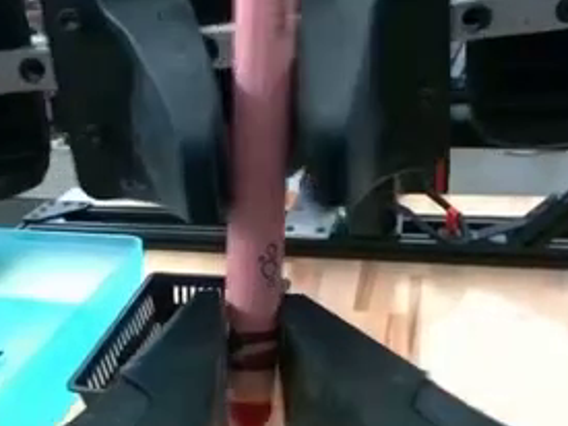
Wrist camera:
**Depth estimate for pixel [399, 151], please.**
14.8 cm

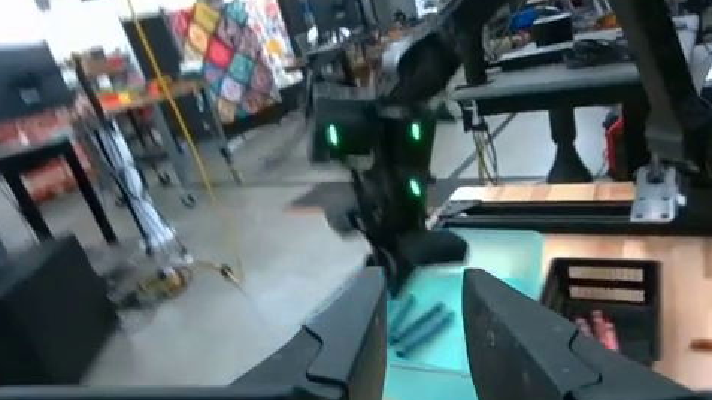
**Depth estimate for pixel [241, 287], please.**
269.6 cm

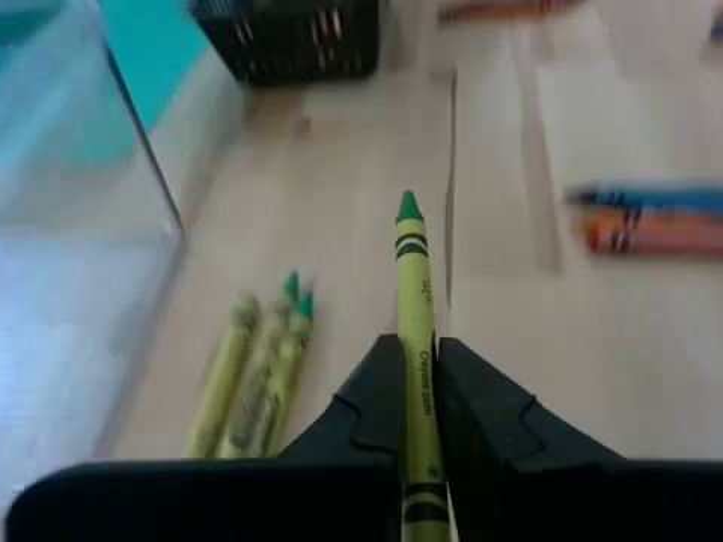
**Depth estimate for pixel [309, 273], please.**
20.3 cm

